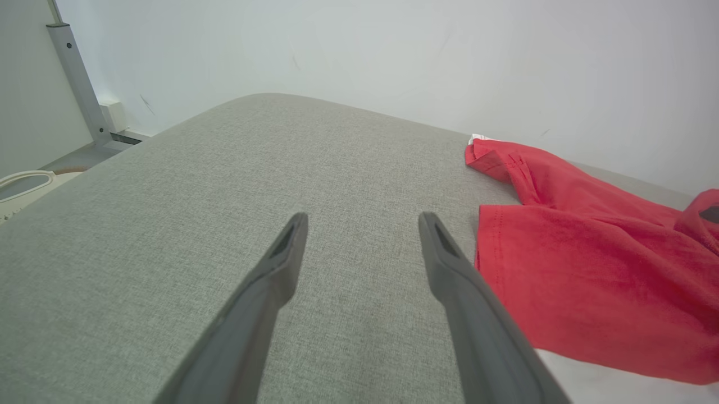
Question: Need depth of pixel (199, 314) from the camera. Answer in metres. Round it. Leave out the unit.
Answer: 0.17

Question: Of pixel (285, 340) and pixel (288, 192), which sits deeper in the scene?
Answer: pixel (288, 192)

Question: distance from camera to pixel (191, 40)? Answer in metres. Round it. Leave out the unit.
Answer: 0.63

